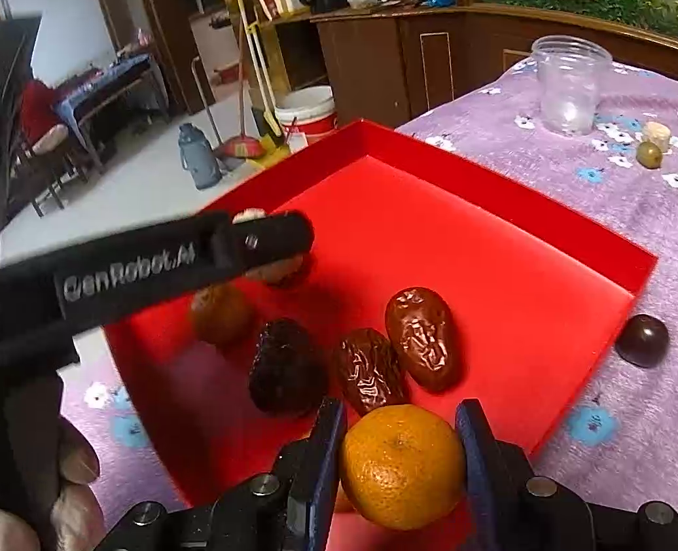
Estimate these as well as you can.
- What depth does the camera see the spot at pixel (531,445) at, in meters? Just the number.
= 0.143
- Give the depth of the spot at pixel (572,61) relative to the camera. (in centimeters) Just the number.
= 27.2
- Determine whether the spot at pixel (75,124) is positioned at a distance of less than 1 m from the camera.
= Nope
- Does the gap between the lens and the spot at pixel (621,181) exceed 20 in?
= Nope
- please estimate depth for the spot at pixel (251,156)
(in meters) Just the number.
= 2.142
